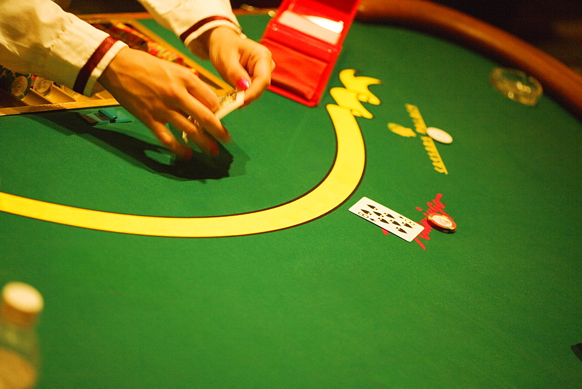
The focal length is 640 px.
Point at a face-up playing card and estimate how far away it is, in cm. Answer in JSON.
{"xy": [387, 219], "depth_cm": 72.4}
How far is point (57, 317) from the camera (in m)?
0.51
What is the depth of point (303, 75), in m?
0.94
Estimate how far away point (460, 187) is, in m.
0.84
